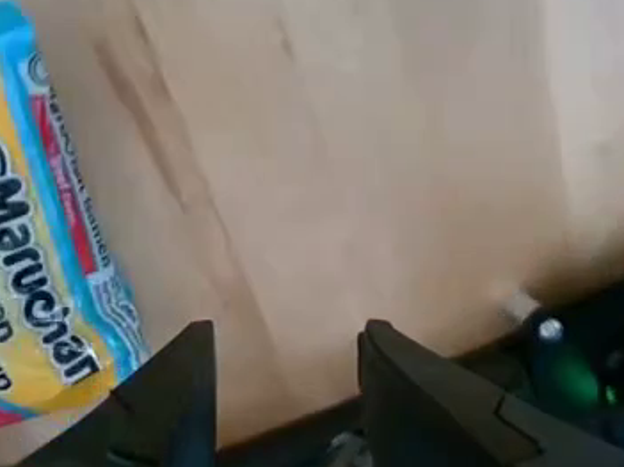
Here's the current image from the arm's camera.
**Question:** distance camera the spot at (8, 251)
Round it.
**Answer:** 18 cm

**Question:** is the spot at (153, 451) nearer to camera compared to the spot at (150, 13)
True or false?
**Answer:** true

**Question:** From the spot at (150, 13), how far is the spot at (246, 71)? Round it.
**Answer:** 4 cm

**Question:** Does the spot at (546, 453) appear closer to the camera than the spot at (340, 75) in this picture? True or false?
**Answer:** true

